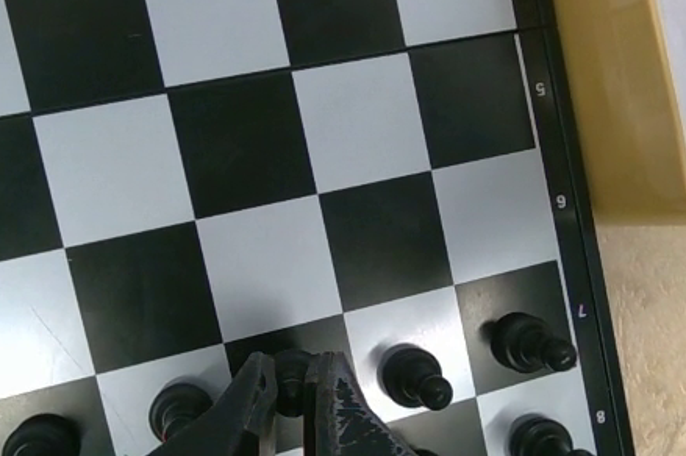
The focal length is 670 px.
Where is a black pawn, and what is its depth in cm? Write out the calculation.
Pixel: (414, 383)
Edges: (396, 348), (429, 408)
Apparent size = √((429 - 396)² + (408 - 348)²) = 68 px
Real size ≈ 1.7 cm
Distance = focal length × real size / apparent size = 670 × 1.7 / 68 = 16.8 cm
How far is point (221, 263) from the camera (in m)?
0.167
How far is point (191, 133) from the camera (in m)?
0.164
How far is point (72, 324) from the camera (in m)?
0.160
